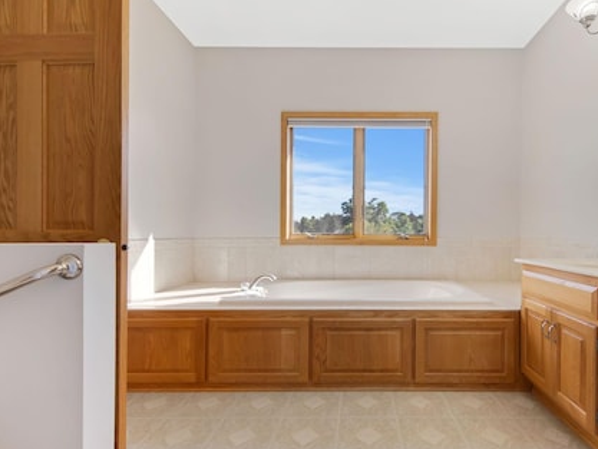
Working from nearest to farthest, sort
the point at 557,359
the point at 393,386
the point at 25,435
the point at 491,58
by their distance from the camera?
the point at 25,435, the point at 557,359, the point at 393,386, the point at 491,58

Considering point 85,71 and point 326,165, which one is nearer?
point 85,71

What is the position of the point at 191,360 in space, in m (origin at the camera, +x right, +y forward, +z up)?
(-0.62, 2.43, -0.83)

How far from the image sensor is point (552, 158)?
251cm

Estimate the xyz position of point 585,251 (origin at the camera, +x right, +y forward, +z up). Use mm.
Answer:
(1796, 2111, -170)

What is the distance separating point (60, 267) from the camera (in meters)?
1.24

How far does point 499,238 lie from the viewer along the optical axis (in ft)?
10.0

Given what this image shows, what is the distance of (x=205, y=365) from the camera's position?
2.42 meters

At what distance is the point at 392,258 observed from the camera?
3.18m

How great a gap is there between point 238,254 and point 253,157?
0.85 m

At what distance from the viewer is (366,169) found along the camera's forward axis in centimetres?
332

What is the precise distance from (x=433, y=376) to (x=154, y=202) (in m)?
2.22

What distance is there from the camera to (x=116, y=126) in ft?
4.70

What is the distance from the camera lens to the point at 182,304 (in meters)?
2.47

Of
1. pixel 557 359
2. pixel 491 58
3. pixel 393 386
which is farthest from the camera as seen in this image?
pixel 491 58

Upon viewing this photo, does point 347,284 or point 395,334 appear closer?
point 395,334

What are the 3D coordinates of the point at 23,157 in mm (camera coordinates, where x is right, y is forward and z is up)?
(-918, 1484, 228)

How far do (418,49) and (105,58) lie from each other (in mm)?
2559

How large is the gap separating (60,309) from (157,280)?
169 cm

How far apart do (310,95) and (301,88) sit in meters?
0.09

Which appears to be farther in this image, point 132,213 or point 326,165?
point 326,165

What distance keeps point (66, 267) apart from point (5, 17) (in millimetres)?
930

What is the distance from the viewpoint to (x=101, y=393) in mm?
1337
